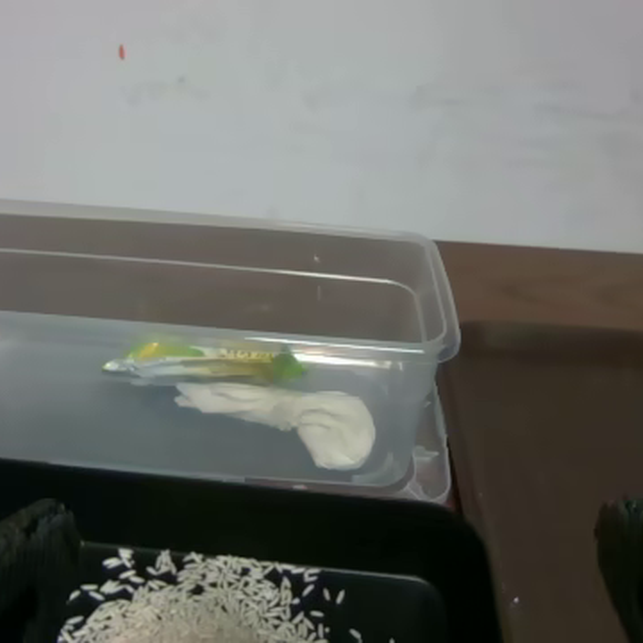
Relative to the jaws and in their own frame, the black tray at (399, 554) is 3.0 centimeters to the right, 14.1 centimeters down and 12.2 centimeters forward.
